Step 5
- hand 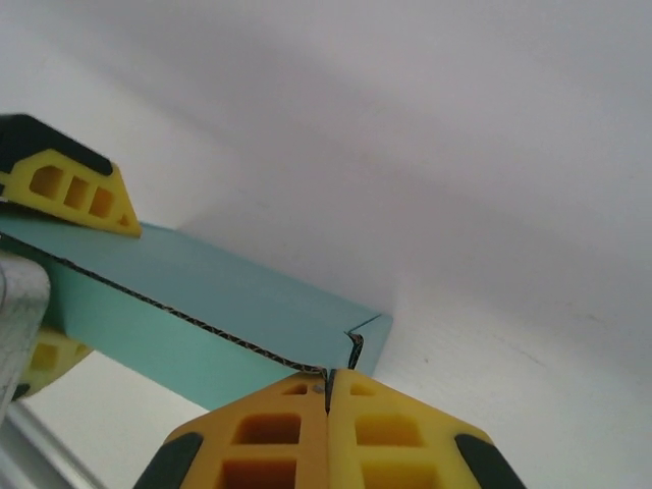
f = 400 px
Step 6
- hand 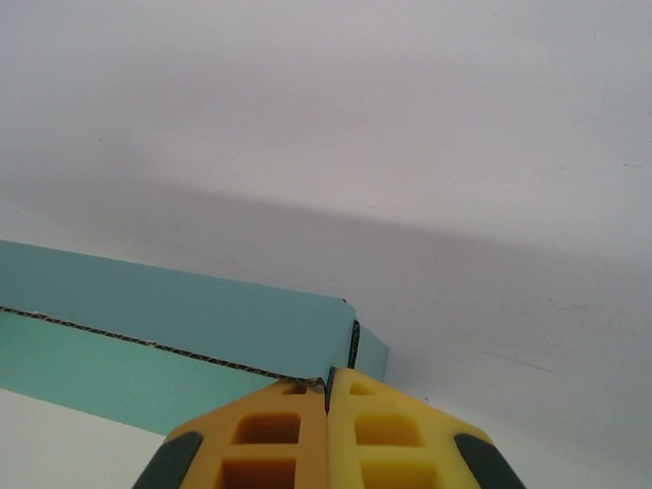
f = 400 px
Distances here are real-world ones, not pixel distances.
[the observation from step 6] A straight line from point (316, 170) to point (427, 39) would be 120 millimetres long.
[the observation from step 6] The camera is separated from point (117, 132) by 340 millimetres.
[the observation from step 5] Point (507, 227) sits 210 millimetres from the camera.
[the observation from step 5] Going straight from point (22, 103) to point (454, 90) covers 328 millimetres.
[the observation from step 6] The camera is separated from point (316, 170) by 262 millimetres.
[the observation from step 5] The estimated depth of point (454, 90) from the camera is 229 millimetres.
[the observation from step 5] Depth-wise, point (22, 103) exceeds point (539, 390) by 118 millimetres.
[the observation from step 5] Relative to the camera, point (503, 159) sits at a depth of 216 millimetres.
